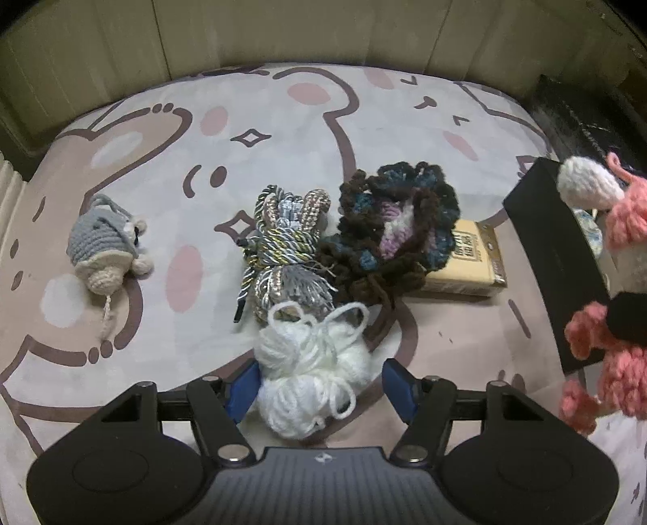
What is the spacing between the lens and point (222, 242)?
20.5 centimetres

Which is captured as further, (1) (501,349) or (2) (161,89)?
(2) (161,89)

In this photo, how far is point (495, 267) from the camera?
7.45 inches

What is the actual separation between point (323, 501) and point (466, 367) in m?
0.171

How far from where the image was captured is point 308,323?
143mm

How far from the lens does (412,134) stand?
269mm

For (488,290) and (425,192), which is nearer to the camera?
(425,192)

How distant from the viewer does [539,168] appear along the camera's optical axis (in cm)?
19.2

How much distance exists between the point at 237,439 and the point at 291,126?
272 millimetres

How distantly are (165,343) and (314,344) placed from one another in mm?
108

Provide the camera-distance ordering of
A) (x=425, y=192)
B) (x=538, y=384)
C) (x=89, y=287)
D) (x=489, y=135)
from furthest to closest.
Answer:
(x=489, y=135)
(x=538, y=384)
(x=89, y=287)
(x=425, y=192)

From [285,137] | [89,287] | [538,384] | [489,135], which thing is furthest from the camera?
[489,135]

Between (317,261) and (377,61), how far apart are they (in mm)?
339

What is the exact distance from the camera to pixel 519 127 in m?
0.316

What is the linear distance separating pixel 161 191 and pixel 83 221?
0.265ft

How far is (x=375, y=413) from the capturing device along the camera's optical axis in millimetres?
172

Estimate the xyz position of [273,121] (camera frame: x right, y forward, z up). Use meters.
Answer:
(-0.047, 0.255, 0.168)

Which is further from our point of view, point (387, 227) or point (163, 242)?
point (163, 242)

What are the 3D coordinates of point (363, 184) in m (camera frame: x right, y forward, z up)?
(0.022, 0.158, 0.061)

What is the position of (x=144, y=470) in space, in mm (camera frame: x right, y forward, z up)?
(-38, 48, -37)

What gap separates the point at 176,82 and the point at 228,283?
29.1cm

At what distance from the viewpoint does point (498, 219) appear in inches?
9.52

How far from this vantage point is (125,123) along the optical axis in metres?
0.248
